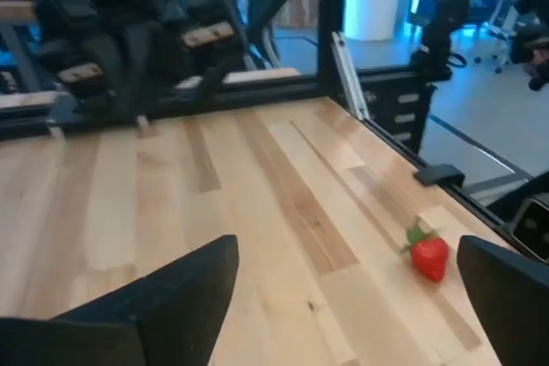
Would you say the strawberry at pixel (x=427, y=246) is wider than 0.9 inches?
a: Yes b: No
a
